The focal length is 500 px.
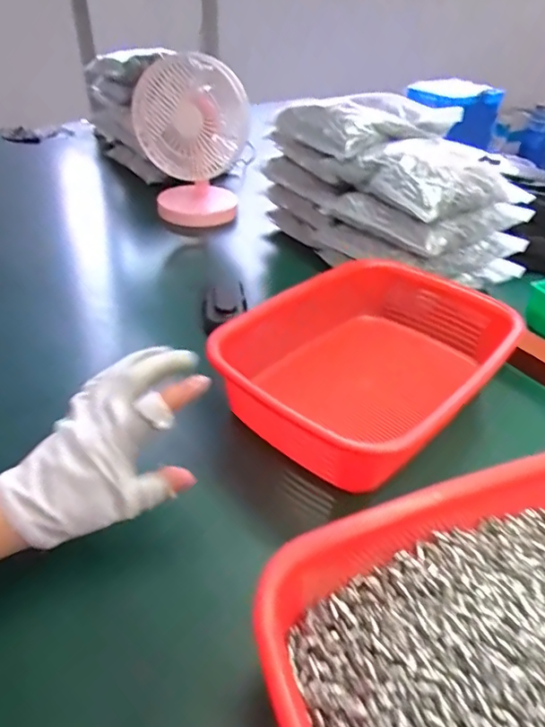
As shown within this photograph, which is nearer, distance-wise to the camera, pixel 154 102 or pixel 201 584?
pixel 201 584

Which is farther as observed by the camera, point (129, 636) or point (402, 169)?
point (402, 169)

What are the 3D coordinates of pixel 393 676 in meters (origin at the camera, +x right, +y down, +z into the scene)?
(0.062, 0.161, 0.259)

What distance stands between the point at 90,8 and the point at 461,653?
1461 millimetres

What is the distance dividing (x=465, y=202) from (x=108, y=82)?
910mm

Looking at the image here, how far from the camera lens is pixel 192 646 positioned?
39.1 centimetres

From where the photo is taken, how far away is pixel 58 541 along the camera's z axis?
13.06 inches

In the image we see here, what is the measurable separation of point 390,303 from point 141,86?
1.695ft

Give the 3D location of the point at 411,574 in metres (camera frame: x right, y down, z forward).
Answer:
(0.085, 0.129, 0.308)

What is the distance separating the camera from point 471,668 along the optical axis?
0.261 metres

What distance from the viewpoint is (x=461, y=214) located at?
0.590 metres

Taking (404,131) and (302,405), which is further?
(404,131)

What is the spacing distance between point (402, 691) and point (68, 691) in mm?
244

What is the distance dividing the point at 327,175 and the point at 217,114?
0.921 ft

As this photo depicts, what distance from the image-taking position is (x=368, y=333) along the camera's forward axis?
525 millimetres

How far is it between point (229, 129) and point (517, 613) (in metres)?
0.795

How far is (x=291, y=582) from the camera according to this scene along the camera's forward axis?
279mm

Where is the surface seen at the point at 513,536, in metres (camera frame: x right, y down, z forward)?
(0.160, 0.115, 0.334)

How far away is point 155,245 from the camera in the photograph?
1118 millimetres

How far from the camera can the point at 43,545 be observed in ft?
1.082

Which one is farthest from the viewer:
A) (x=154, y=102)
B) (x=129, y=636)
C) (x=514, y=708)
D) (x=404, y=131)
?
(x=154, y=102)

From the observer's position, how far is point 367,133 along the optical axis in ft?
1.977

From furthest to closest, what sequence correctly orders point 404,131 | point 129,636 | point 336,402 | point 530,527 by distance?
point 404,131, point 336,402, point 129,636, point 530,527
